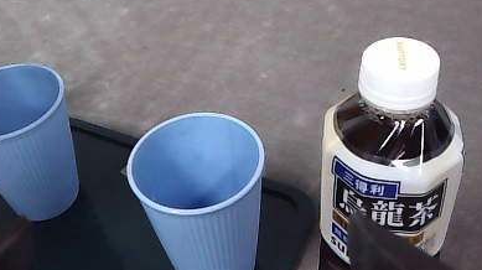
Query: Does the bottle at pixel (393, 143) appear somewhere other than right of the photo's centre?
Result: no
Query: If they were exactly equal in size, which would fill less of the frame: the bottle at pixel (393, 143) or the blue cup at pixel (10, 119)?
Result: the blue cup
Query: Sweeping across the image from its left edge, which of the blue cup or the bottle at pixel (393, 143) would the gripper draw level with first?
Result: the blue cup
